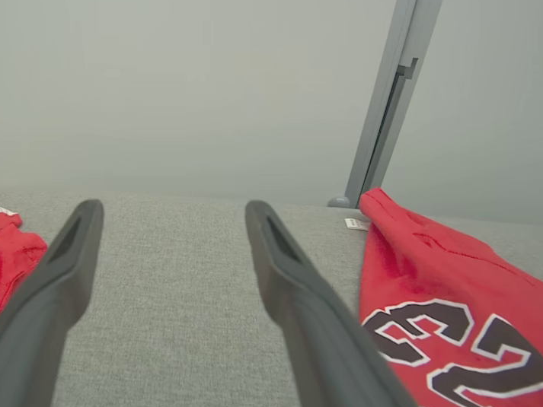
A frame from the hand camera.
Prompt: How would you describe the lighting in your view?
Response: Soft, even and fairly bright.

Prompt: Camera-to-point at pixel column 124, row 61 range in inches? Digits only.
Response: 23.1

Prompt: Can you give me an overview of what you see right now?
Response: I see a grey, fabric-like surface with red cloth at the right, marked with dark, white-edged characters, and another bit of red cloth at the left edge. My two grey gripper fingers reach in from the bottom. Behind the surface is a plain pale backdrop with a slanted metal post.

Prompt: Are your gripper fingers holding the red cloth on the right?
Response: No, they aren't.

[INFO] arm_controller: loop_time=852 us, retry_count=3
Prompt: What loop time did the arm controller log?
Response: The arm controller logged a loop time of 852 us.

